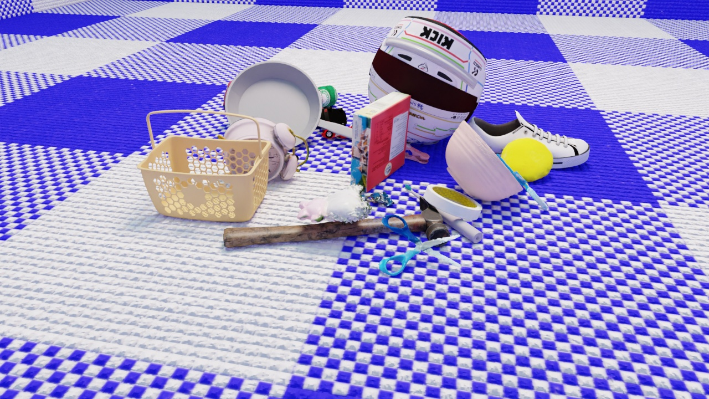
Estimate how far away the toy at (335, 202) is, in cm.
75.5
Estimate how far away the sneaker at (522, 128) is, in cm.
101.0
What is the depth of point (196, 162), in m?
0.749
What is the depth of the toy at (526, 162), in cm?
94.9
